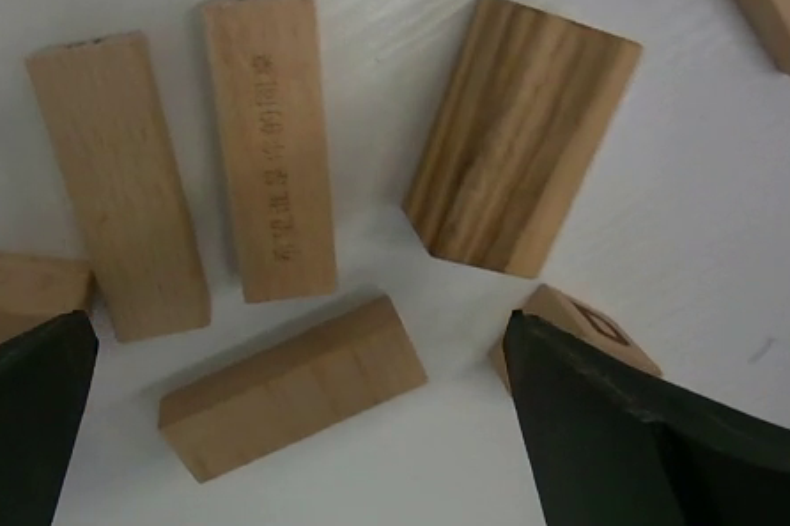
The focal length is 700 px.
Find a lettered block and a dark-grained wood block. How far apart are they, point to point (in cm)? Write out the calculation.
Lettered block: at (263, 45), depth ≈ 15.3 cm
Dark-grained wood block: at (539, 80), depth ≈ 14.9 cm
Difference across the image ≈ 6.0 cm
Depth difference = 15.3 - 14.9 = 0.4 cm
Distance = √(difference across the image² + depth difference²) = √(6.0² + 0.4²) = 6.0 cm
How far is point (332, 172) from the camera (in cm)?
18.2
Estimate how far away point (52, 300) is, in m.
0.167
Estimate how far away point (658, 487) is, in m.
0.080
